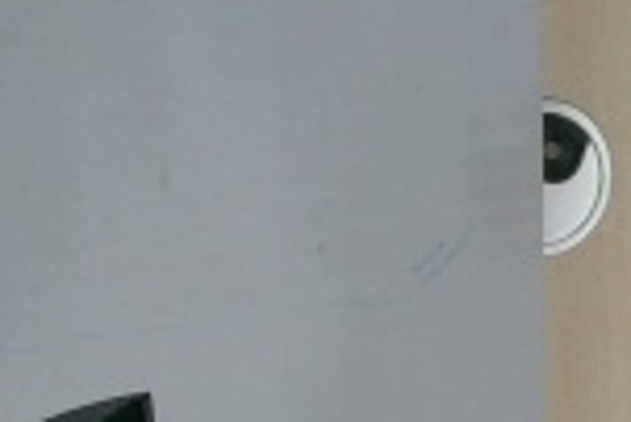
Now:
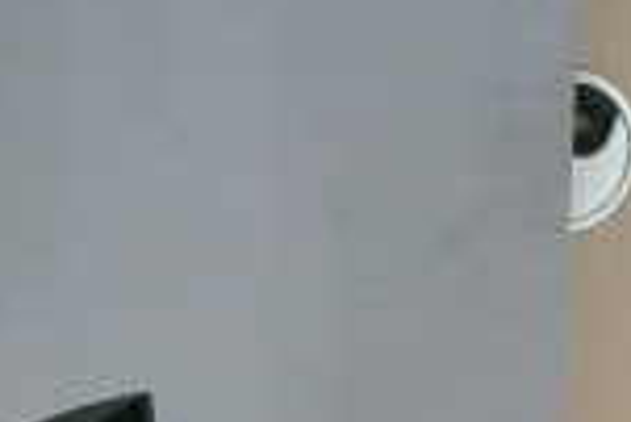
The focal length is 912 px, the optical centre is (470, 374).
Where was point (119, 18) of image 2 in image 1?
[104, 69]
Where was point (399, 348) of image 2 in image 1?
[383, 373]
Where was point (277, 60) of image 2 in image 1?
[256, 102]
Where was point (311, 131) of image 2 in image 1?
[290, 168]
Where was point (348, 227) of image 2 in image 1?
[330, 258]
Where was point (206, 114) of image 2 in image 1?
[190, 156]
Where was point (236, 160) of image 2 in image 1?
[219, 198]
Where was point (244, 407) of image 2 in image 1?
out of view
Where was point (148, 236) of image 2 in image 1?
[137, 272]
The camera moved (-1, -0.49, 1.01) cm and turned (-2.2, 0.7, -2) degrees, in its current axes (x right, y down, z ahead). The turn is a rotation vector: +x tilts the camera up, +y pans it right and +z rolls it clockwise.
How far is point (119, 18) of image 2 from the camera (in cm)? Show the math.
Same point in image 1: (104, 69)
Lens distortion: small
Without the rotation = (104, 69) rotated by (2.2, -0.7, 2) degrees = (97, 15)
Disparity in x = 97 - 119 = -22 px
Pixels from centre = 97 - 470 = -373 px
Depth = (focal length * move right - pixels from centre * move ahead) / disparity = (912 * (-1) - (-373) * 1.01) / (-22) = (-912 - (-376.73)) / (-22) = -535.27 / (-22) = 24.3 cm
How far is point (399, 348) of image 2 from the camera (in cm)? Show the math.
Same point in image 1: (383, 373)
Lens distortion: small
Without the rotation = (383, 373) rotated by (2.2, -0.7, 2) degrees = (372, 335)
Disparity in x = 372 - 399 = -27 px
Pixels from centre = 372 - 470 = -98 px
Depth = (focal length * move right - pixels from centre * move ahead) / disparity = (912 * (-1) - (-98) * 1.01) / (-27) = (-912 - (-98.98)) / (-27) = -813.02 / (-27) = 30.1 cm
